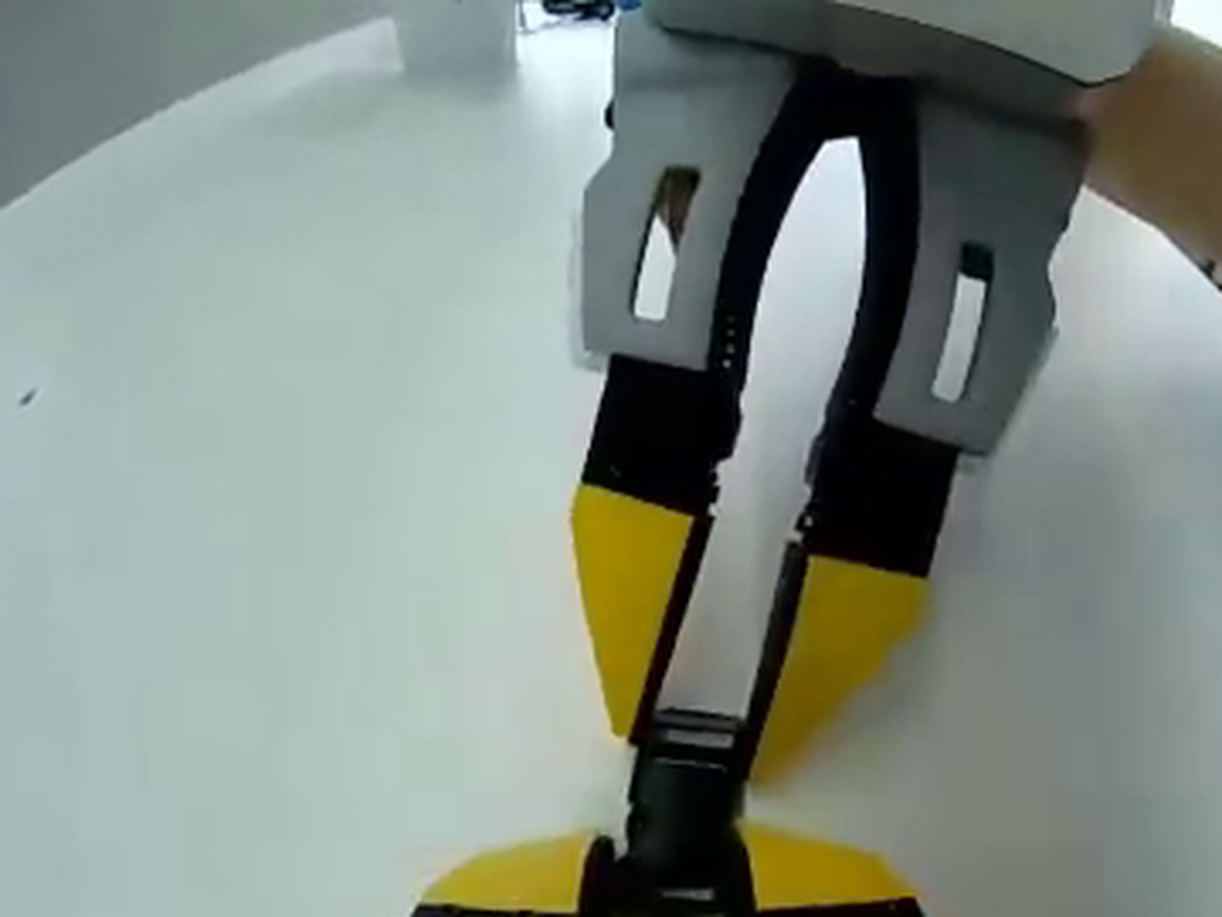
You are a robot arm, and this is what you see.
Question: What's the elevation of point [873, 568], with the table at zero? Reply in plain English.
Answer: It's 4 centimetres up.

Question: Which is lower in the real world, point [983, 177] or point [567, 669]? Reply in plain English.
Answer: Point [567, 669] is lower.

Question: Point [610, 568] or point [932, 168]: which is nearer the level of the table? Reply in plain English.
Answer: It's point [610, 568].

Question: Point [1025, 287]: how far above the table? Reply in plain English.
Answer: Its height is 8 centimetres.

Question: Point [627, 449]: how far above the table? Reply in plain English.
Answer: Its height is 5 centimetres.

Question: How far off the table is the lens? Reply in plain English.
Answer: It's 13 centimetres up.

